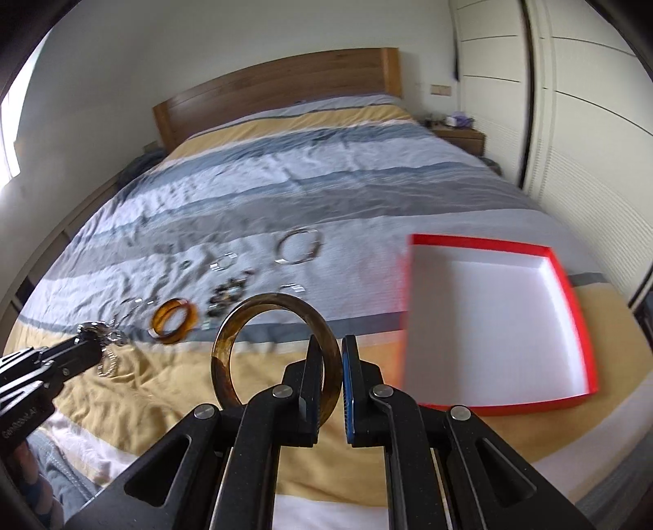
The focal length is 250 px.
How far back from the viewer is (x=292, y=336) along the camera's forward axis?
0.848 ft

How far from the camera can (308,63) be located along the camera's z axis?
1.212m

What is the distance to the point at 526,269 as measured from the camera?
10.48 inches

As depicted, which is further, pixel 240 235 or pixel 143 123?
pixel 143 123

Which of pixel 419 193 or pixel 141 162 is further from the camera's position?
pixel 141 162

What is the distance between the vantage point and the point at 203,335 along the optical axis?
274mm

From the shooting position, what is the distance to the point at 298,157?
737mm

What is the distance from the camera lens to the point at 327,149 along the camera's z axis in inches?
30.17

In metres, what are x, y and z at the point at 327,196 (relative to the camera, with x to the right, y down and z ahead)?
(-0.011, -0.159, 0.478)

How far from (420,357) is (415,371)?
1.6 cm

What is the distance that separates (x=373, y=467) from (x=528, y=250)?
30.4 centimetres

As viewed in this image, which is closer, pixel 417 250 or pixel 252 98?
pixel 417 250

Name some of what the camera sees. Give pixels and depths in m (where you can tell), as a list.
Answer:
- dark olive bangle (244, 330)
- red tray (579, 318)
- bedside table (461, 136): 1.280 m

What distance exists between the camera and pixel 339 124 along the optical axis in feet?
3.683

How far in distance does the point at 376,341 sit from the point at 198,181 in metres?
0.843

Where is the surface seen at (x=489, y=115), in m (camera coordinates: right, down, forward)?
(1.005, -1.043, 1.131)

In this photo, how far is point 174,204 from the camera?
63.3 centimetres

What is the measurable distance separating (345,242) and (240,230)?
0.209 meters
